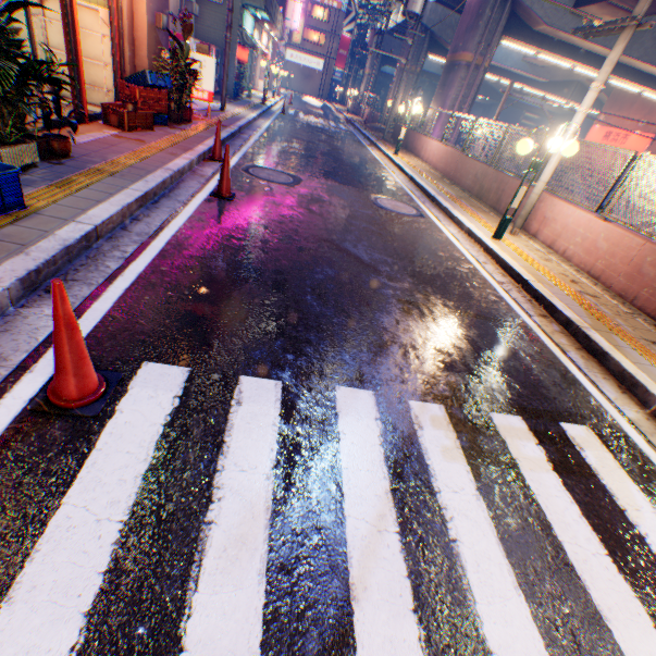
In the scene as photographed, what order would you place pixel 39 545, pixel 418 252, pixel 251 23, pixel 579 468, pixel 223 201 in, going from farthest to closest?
1. pixel 251 23
2. pixel 418 252
3. pixel 223 201
4. pixel 579 468
5. pixel 39 545

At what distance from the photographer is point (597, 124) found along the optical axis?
1180 inches

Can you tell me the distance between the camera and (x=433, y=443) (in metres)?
2.74

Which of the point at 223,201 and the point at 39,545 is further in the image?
the point at 223,201

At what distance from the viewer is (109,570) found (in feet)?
5.31

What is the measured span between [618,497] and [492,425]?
101 cm

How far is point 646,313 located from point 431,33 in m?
32.9

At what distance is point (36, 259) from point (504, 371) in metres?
4.67

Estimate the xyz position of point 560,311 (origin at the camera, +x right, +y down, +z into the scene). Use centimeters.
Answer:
(347, -25, 521)

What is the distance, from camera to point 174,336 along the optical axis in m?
2.97

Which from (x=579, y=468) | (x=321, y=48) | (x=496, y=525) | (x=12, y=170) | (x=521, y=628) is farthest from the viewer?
(x=321, y=48)

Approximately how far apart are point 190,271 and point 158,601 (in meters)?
3.06

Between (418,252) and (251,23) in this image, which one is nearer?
(418,252)

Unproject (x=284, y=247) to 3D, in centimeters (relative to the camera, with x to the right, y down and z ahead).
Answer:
(-64, -118, 506)

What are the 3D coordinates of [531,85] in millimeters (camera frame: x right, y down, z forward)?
(18729, -22378, 31681)

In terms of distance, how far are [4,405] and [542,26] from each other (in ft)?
83.9

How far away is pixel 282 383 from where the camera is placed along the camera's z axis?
285 centimetres

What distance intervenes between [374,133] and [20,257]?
26.7 meters

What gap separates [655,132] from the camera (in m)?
25.1

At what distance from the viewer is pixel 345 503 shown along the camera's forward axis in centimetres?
217

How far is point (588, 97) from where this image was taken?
6.96 meters

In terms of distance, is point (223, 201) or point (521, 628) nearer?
point (521, 628)

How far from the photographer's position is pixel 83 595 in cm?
153
